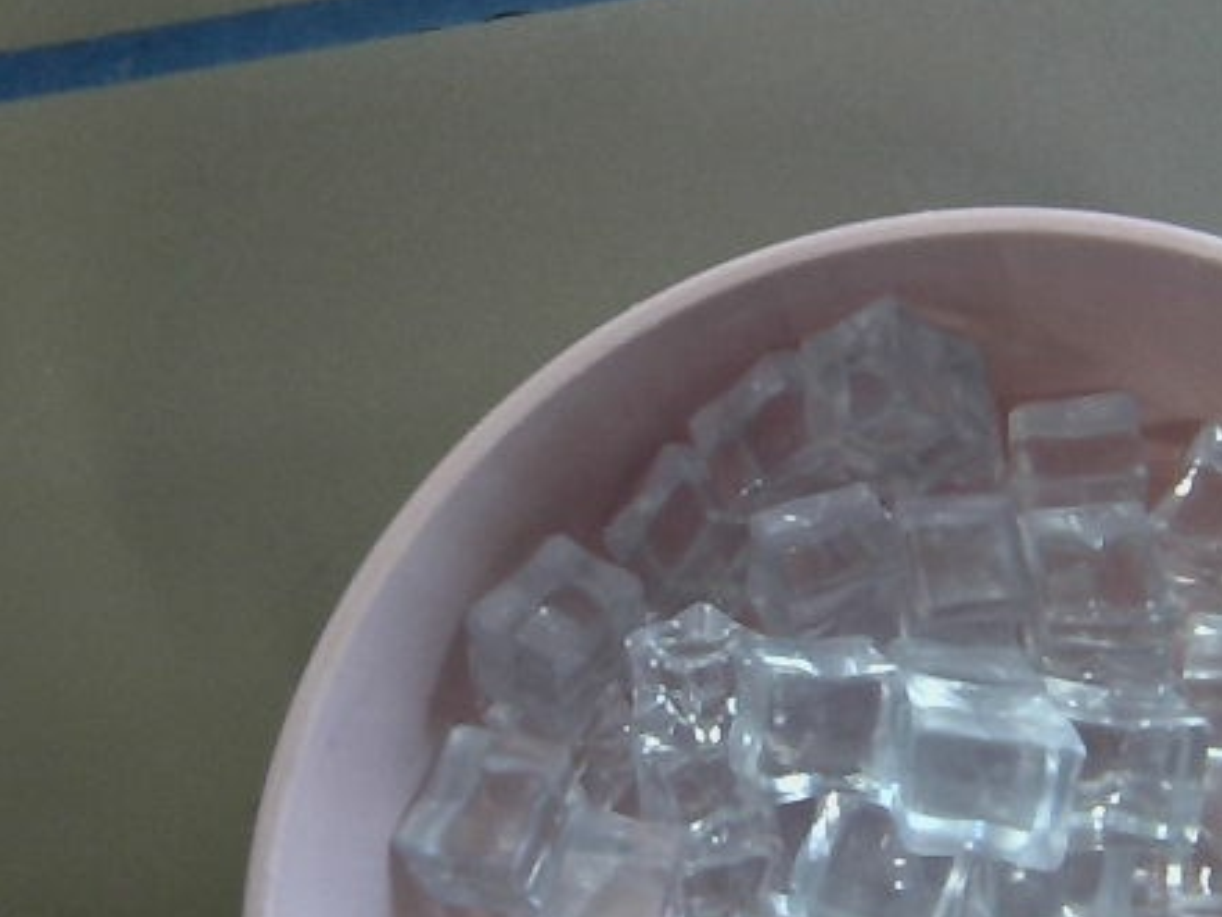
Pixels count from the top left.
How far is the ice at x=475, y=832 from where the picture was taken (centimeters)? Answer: The camera sees the ice at x=475, y=832 at a depth of 21.1 centimeters.
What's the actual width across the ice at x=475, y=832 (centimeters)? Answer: The ice at x=475, y=832 is approximately 2.2 centimeters in width.
